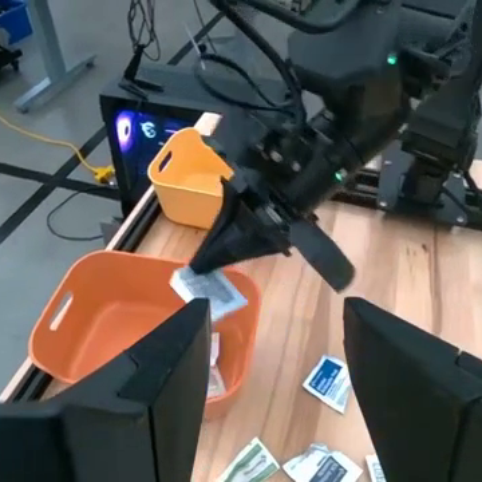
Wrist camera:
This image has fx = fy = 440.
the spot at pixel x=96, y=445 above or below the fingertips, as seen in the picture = below
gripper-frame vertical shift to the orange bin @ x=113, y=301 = down: 0.179 m
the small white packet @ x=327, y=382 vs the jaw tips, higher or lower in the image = lower
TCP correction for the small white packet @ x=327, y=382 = right: 0.079 m / down: 0.233 m
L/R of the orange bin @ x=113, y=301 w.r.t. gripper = left
